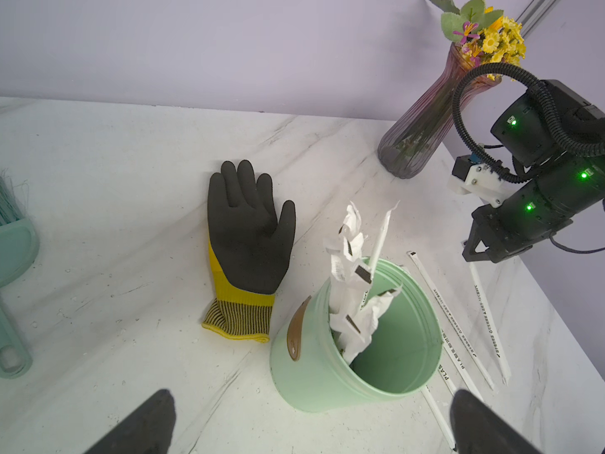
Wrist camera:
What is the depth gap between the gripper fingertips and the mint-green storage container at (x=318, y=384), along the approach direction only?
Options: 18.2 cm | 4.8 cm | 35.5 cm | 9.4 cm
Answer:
9.4 cm
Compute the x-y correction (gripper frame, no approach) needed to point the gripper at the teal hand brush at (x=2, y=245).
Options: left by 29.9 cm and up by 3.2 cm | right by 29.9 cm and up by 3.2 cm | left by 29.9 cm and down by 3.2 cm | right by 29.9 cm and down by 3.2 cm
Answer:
left by 29.9 cm and down by 3.2 cm
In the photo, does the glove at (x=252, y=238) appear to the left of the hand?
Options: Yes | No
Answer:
Yes
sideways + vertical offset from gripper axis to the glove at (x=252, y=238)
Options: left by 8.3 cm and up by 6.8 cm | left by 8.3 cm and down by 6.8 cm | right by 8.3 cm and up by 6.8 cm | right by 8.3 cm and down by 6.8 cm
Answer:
left by 8.3 cm and down by 6.8 cm
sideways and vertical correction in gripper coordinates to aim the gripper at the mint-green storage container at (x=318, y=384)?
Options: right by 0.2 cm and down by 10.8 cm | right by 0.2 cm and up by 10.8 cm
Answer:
right by 0.2 cm and down by 10.8 cm
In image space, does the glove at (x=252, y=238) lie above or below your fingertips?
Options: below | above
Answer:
above
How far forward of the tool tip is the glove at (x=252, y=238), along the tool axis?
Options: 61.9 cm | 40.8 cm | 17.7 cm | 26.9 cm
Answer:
26.9 cm
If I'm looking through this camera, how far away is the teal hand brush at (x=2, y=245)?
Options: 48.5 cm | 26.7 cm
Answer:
26.7 cm
